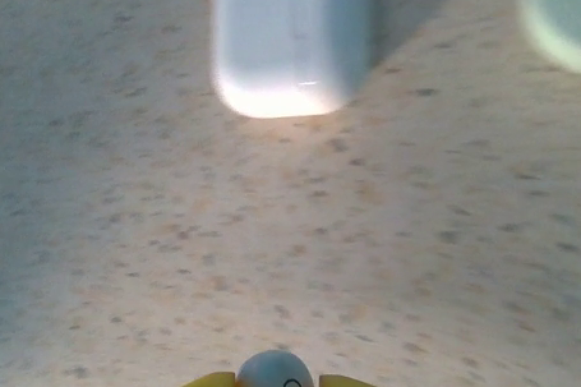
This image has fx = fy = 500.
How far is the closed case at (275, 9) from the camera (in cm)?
13.8
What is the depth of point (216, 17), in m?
0.142
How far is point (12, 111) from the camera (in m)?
0.198
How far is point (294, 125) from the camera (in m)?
0.149
